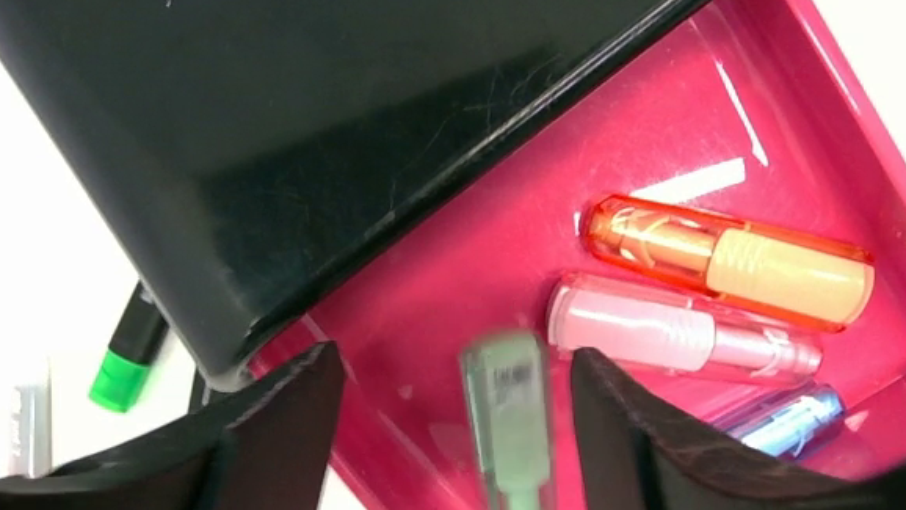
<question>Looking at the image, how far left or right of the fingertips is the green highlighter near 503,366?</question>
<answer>Right by 1.4 cm</answer>
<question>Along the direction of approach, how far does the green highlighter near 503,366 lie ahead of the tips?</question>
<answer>1.6 cm</answer>
